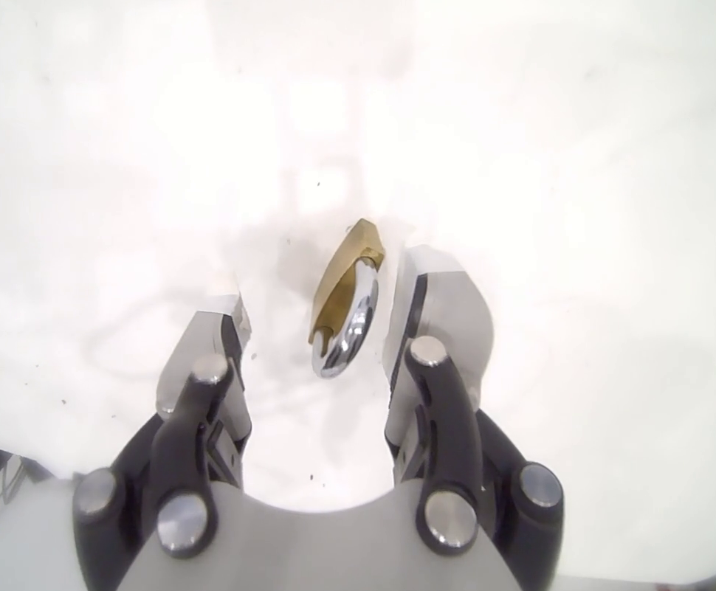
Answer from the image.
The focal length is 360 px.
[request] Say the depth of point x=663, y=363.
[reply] Roughly 18.8 centimeters from the viewpoint.
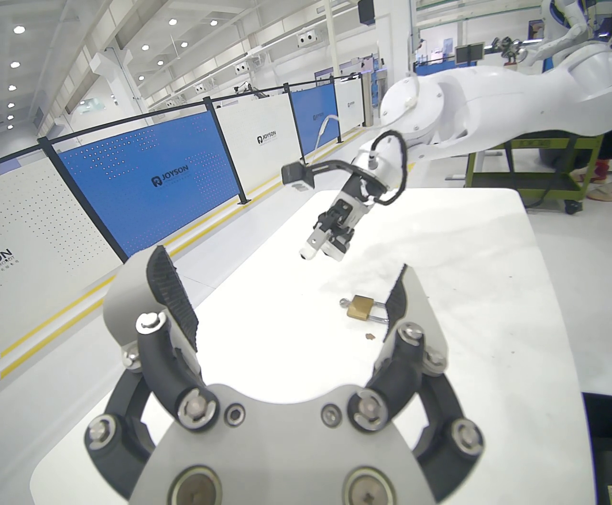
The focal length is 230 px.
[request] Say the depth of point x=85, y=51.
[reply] Roughly 357.9 centimeters from the viewpoint.
